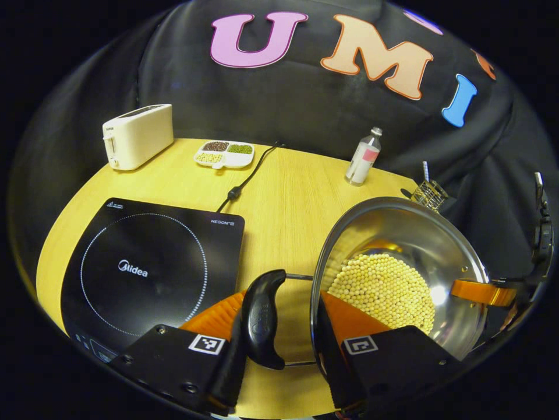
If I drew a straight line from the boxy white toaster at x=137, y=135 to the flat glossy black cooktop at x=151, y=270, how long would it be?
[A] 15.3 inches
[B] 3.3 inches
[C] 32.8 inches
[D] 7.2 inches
A
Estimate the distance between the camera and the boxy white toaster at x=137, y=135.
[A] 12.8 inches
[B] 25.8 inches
A
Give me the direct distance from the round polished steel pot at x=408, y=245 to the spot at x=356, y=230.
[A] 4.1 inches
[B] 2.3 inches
A
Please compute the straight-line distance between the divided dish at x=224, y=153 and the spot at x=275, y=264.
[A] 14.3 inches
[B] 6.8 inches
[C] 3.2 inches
A
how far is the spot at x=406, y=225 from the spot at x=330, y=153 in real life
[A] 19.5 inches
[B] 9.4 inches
A
